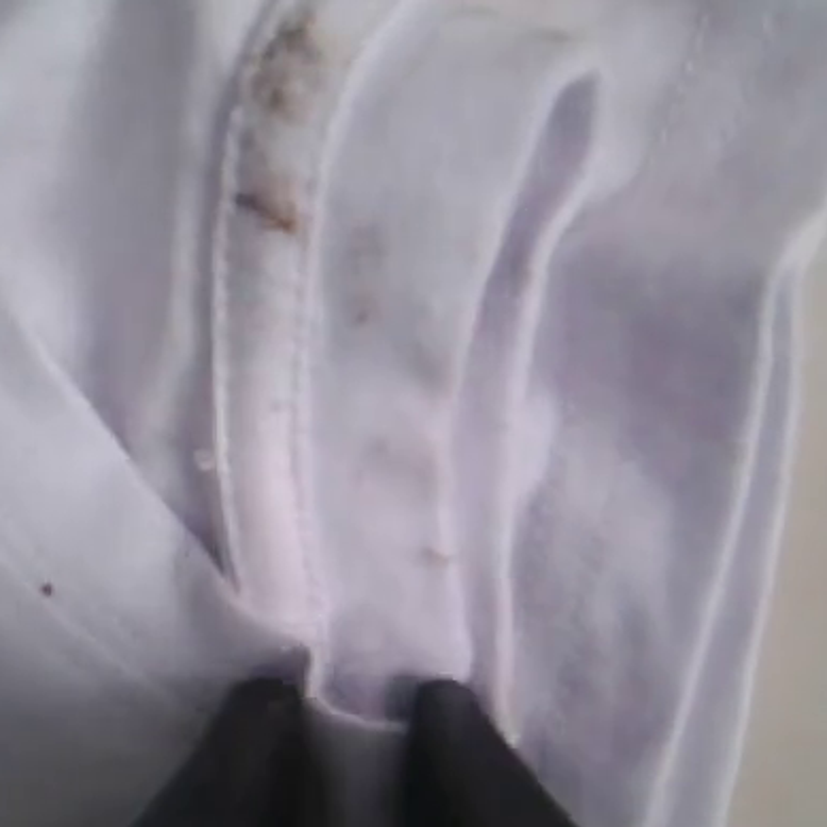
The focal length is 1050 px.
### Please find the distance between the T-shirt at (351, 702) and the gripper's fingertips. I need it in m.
0.016 m

